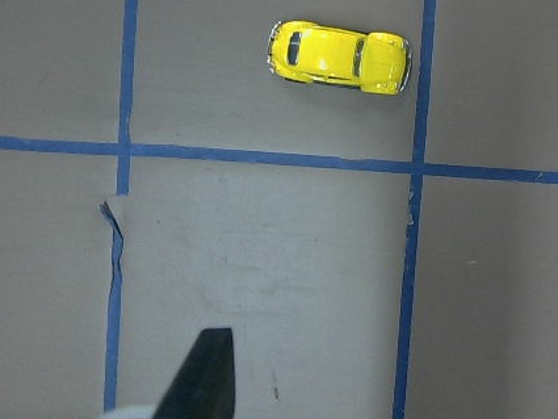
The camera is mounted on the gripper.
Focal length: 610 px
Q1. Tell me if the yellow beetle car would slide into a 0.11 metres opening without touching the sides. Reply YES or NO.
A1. YES

